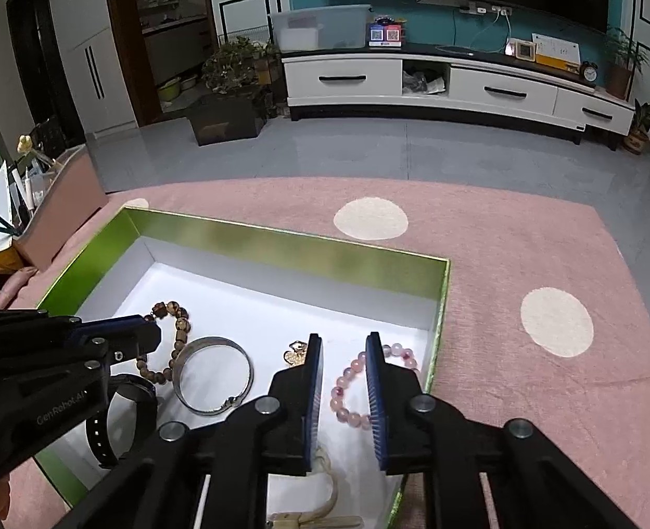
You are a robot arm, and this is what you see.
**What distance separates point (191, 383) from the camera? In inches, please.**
8.1 in.

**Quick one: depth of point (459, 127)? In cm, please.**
145.3 cm.

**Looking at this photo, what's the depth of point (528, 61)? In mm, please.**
1226 mm.

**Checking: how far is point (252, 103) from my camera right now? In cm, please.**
143.1 cm.

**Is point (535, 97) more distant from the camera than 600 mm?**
Yes.

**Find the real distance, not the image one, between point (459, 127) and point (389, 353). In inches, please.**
63.1 in.

